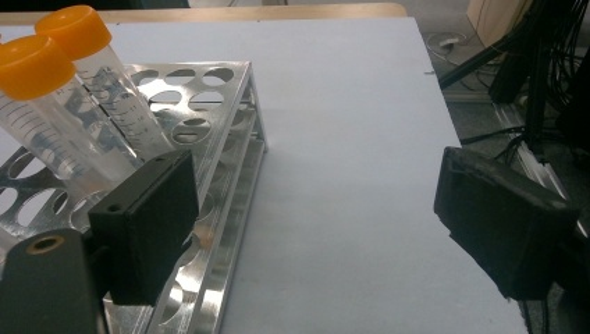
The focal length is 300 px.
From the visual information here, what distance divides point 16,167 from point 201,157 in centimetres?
8.9

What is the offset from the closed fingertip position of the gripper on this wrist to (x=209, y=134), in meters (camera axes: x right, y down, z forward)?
(-0.049, -0.022, 0.032)

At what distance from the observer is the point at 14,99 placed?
0.09 metres

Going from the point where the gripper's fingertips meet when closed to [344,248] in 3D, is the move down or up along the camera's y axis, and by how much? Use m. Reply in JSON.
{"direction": "down", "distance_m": 0.043}

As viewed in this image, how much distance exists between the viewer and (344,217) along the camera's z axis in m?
0.20

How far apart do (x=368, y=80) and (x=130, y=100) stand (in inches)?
8.80

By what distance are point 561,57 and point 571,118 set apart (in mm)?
225

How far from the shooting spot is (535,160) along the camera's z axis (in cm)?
103.3

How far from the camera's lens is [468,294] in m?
0.17

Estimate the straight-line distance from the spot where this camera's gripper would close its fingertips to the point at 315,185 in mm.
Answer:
104

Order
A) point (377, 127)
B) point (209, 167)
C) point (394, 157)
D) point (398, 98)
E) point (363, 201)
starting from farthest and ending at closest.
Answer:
point (398, 98) > point (377, 127) > point (394, 157) > point (363, 201) > point (209, 167)

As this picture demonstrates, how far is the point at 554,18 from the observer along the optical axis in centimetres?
100.6

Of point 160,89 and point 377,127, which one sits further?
point 377,127

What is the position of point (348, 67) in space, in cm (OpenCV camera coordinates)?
(5.5, -10.2, 30.9)

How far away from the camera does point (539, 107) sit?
3.500ft

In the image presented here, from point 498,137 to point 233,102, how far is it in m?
1.33

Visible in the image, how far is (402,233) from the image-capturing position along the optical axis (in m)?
0.19

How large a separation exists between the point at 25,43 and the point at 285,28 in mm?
325

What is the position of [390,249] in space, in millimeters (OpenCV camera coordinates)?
(58, 50, 183)

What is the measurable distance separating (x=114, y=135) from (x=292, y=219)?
0.12 metres

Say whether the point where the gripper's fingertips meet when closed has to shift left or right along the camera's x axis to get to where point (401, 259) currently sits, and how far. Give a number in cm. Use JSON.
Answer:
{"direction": "right", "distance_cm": 5.5}

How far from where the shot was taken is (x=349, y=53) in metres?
0.33

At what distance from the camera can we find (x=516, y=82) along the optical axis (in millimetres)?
1259

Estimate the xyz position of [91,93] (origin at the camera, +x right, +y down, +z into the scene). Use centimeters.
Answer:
(-8.2, -2.9, 12.1)

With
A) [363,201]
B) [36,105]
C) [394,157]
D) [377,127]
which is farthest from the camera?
[377,127]

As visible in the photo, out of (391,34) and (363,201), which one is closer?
(363,201)

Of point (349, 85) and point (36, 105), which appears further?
point (349, 85)
